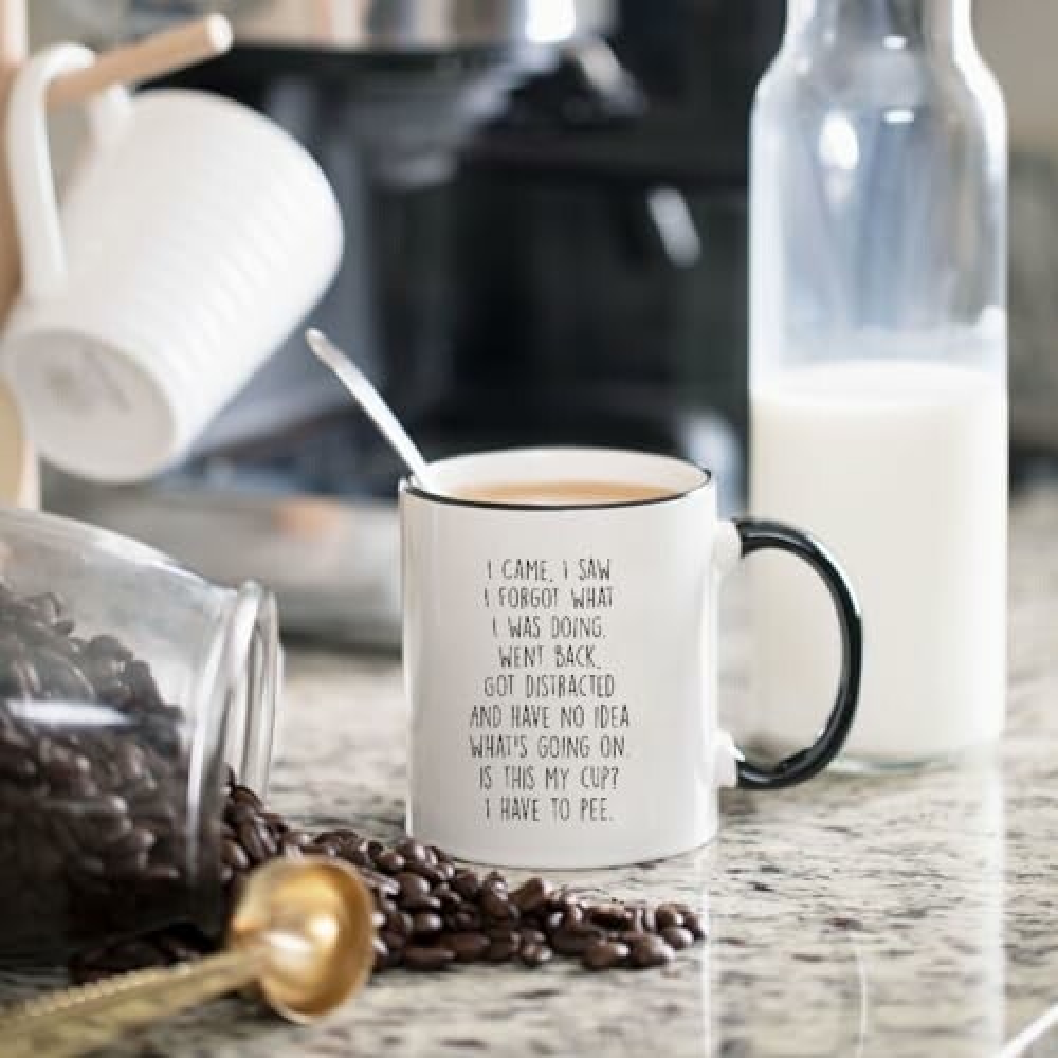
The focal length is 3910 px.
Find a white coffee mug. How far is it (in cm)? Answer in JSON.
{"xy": [582, 661], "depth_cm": 99.5}
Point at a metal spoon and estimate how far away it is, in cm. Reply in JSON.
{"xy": [371, 403], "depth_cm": 102.5}
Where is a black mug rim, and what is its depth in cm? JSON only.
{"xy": [557, 508], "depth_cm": 98.8}
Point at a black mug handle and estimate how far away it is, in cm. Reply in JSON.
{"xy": [849, 657], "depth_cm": 103.0}
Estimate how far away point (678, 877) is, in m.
1.005
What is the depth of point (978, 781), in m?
1.088
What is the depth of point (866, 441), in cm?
107.9
